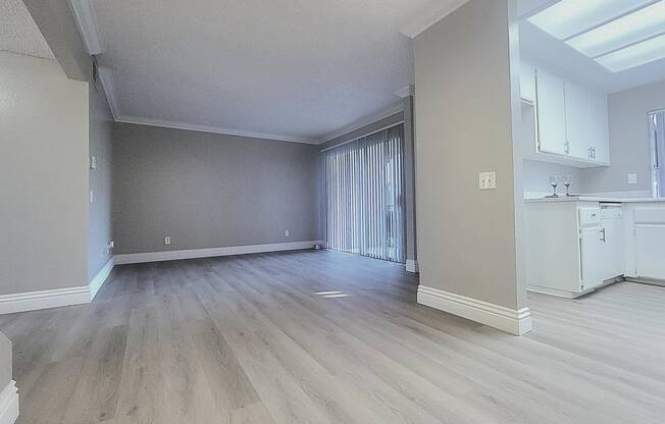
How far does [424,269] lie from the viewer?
253cm

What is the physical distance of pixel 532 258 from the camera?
2.82m

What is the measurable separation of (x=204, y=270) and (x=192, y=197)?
1.84m

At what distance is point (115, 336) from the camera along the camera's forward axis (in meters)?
1.95

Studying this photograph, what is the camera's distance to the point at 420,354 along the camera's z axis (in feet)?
5.33

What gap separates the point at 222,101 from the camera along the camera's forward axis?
14.1ft

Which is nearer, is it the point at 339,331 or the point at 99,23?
the point at 339,331

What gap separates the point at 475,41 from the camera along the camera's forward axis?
2.10 meters

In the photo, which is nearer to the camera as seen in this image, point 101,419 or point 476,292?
point 101,419

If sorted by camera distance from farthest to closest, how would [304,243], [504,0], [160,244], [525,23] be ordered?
[304,243], [160,244], [525,23], [504,0]

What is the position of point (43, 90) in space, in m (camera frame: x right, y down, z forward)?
(-2.56, -1.08, 2.62)

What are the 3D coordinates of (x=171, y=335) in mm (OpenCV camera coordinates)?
(-1058, 816, 1953)

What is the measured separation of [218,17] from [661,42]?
3.92 metres

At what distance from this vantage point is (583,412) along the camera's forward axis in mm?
1125

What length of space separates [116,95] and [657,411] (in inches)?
219

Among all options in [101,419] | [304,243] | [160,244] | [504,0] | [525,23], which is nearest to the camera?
[101,419]

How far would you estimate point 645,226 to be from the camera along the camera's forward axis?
10.1 ft

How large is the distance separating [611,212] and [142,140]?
21.5 ft

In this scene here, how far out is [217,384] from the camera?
1368 mm

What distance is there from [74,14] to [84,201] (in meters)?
1.53

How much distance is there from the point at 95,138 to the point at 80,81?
60 cm

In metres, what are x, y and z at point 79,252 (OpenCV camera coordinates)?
(-2.33, 0.37, 2.73)

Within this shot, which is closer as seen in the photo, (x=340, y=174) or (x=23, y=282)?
(x=23, y=282)
